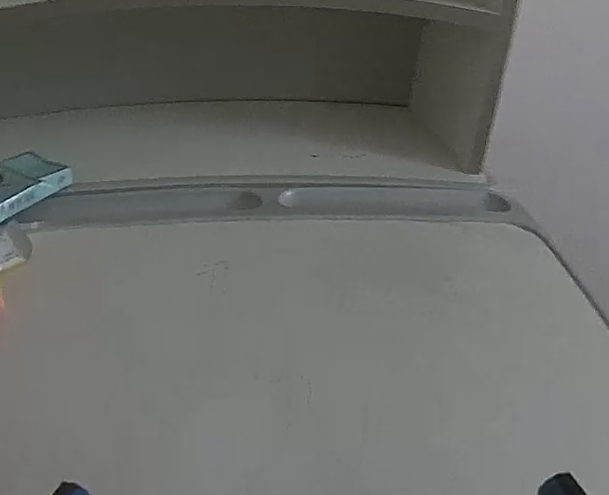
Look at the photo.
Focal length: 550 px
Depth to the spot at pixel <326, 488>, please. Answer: ~16.9 centimetres
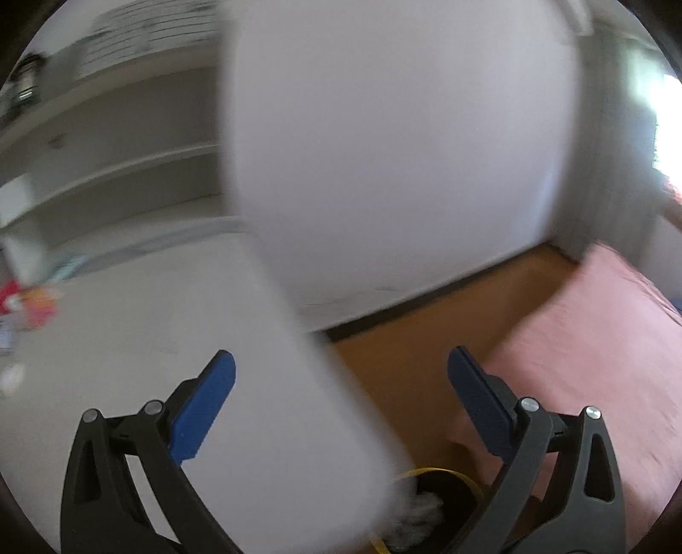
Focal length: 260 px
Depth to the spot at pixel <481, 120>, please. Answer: ~76.8 centimetres
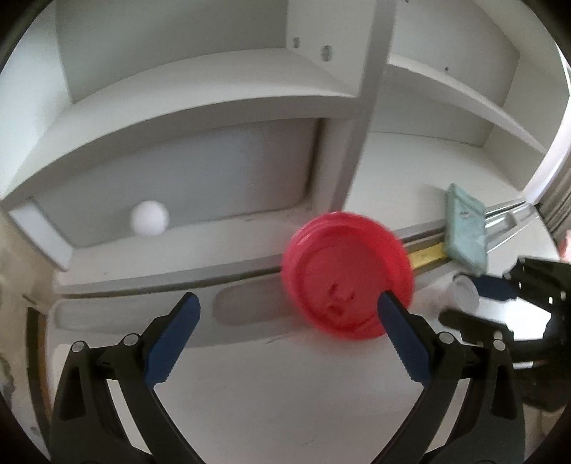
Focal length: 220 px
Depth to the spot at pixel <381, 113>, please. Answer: ~24.6 centimetres
